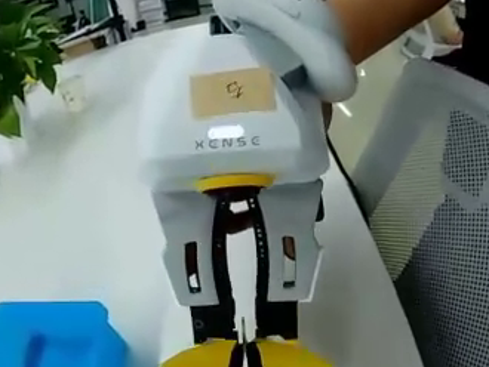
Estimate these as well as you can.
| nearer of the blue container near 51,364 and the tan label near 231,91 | the tan label |
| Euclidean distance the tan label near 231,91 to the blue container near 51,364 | 27 cm |
